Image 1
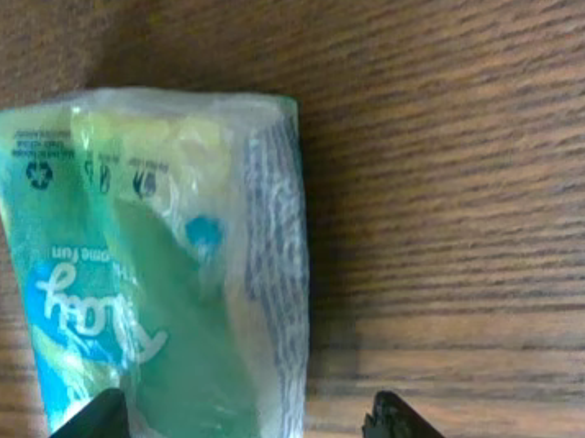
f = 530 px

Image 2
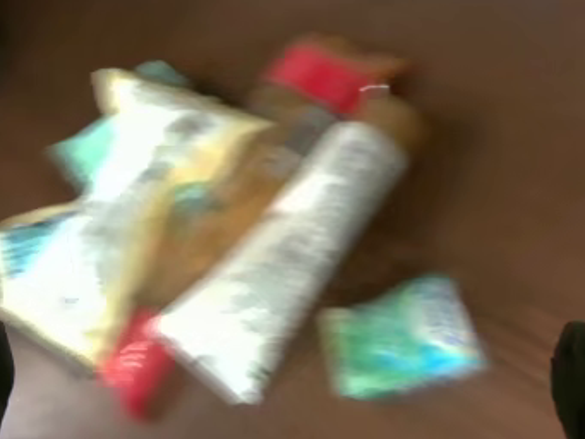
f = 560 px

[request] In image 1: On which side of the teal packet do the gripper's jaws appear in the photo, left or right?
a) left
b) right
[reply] b
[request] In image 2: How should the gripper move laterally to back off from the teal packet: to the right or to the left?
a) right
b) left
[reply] b
